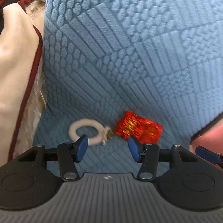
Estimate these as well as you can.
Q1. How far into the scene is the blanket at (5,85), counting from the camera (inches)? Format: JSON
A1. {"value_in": 3.7}

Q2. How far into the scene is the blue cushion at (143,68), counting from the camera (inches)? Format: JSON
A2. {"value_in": 7.2}

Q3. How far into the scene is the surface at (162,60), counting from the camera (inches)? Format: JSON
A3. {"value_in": 6.5}

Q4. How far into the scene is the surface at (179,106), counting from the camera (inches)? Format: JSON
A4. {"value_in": 9.3}

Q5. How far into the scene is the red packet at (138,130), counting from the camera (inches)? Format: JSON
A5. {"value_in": 10.7}

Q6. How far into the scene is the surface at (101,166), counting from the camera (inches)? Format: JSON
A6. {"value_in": 8.8}

